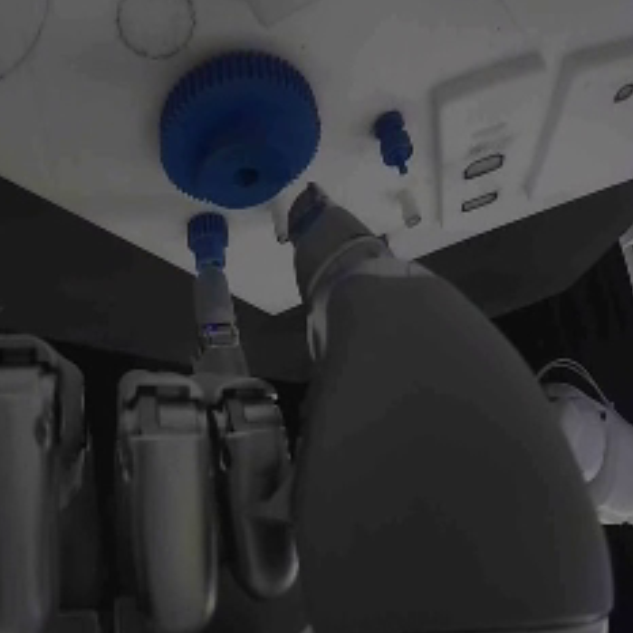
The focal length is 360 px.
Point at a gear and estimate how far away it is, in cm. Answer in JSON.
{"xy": [240, 126], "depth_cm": 11.1}
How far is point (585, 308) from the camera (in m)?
1.276
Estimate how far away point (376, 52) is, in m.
0.115
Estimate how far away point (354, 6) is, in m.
0.097
